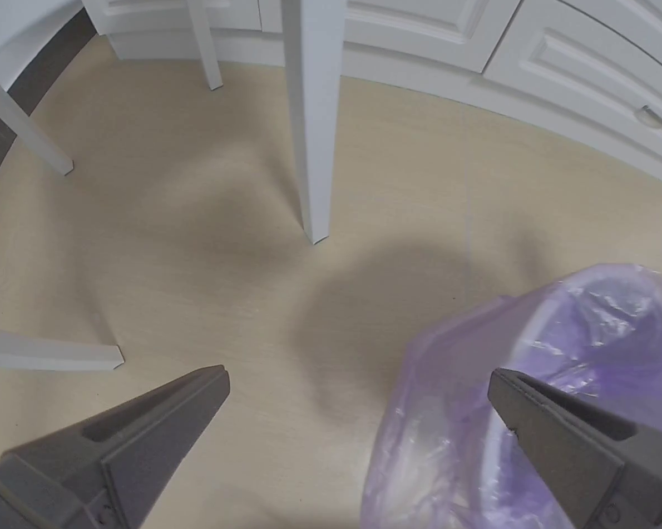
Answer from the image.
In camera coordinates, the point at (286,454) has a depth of 12.8 in.
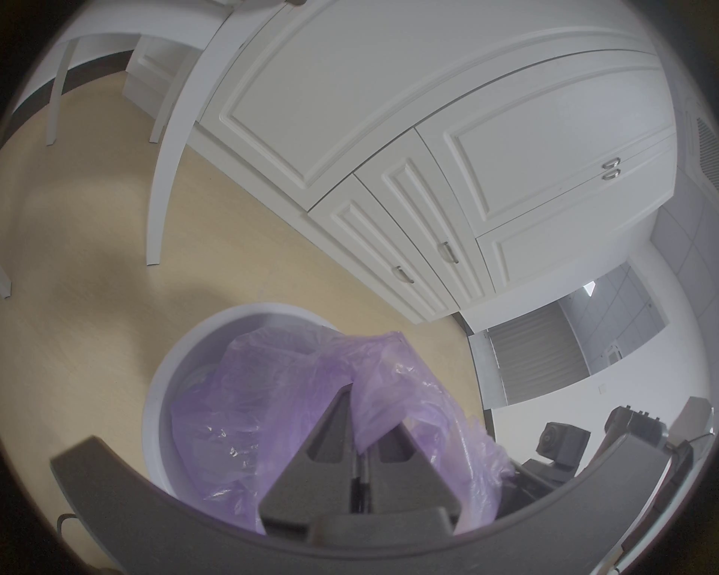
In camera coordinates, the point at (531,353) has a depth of 163.3 in.
